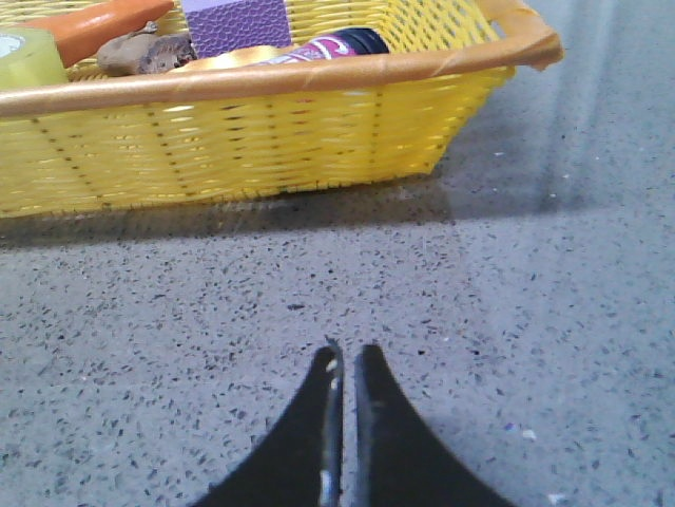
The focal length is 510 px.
1. Would turning the camera right reduce the error in centring the carrot?
A. yes
B. no
B
2. Which of the gripper's sides, right or left, faces away from the tape from the wrist camera's view?
A. left
B. right
B
3. From the camera's perspective, if the gripper moves sideways to knock the carrot aside, is the gripper side farthest from the carrot its right or left?
A. right
B. left
A
4. In a horizontally flipped copy of this photo, which side of the tape would the purple block located at (224, 25) be on: right or left?
A. left
B. right
A
